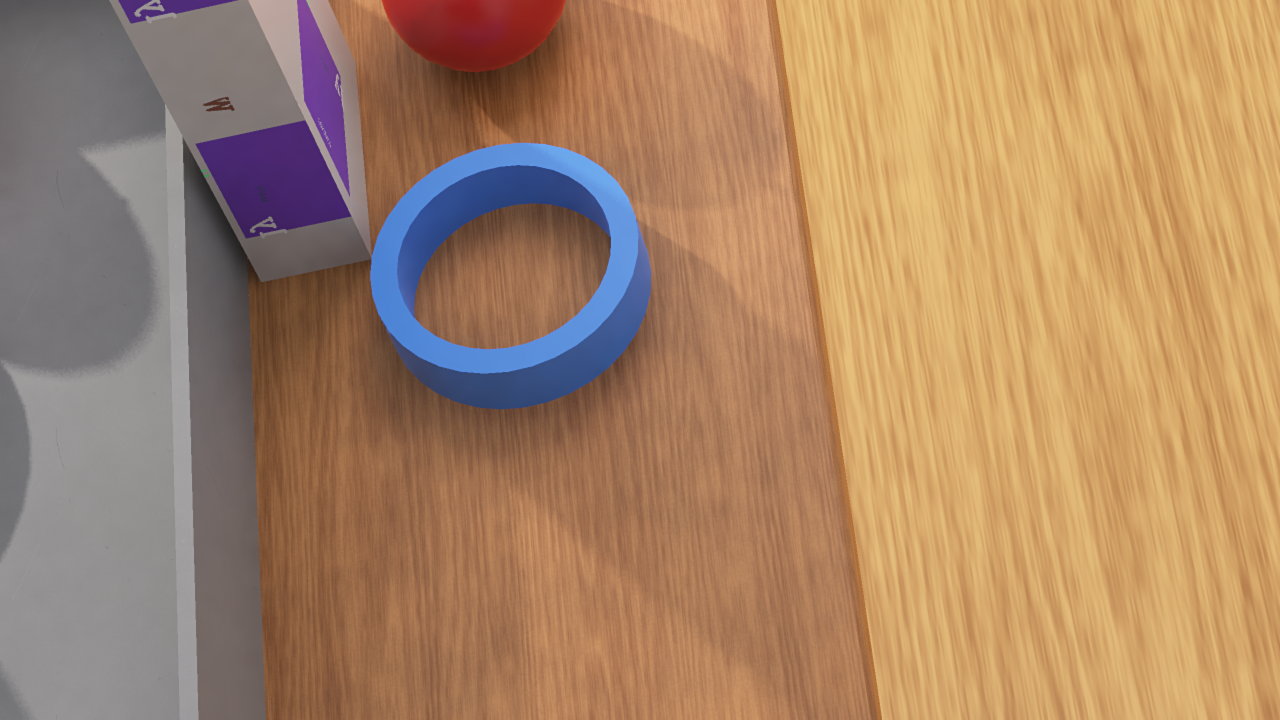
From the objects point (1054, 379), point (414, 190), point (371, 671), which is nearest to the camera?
point (371, 671)

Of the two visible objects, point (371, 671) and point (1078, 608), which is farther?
point (1078, 608)

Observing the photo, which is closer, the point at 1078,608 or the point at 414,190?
the point at 414,190

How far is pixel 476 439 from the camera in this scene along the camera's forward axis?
3.459 ft

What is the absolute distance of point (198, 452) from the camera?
3.254ft

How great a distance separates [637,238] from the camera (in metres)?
1.056

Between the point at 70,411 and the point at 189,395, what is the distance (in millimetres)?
110

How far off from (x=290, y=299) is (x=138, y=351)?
5.7 centimetres

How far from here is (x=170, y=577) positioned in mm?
1045

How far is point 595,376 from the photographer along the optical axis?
1058 mm

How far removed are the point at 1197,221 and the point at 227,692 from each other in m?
0.960

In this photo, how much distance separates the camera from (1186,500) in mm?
1702

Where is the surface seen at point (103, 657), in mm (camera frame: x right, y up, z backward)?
(-180, -100, -1034)

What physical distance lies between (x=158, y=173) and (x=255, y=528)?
0.162 metres

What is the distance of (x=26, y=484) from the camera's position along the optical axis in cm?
107.6

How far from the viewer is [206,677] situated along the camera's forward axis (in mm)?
949

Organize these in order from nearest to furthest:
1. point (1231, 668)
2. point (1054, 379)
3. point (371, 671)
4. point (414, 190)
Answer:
point (371, 671), point (414, 190), point (1231, 668), point (1054, 379)

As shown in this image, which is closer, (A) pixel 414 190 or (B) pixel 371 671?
(B) pixel 371 671

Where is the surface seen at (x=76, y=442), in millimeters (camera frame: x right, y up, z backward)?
(-198, -29, -1082)

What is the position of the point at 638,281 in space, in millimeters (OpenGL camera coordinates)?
(-1, 27, -1056)

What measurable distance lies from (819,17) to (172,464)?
3.067 feet

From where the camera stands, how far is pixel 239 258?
1.101 m

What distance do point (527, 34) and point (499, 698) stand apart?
250 mm
